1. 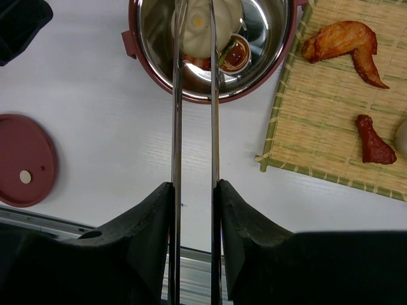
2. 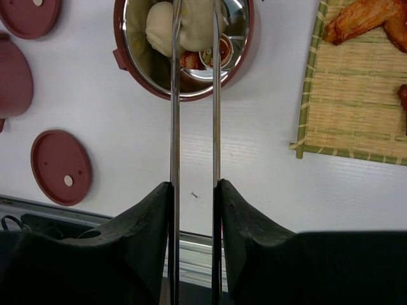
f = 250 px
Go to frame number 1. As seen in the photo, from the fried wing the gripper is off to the left.
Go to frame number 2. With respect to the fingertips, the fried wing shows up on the right side of the frame.
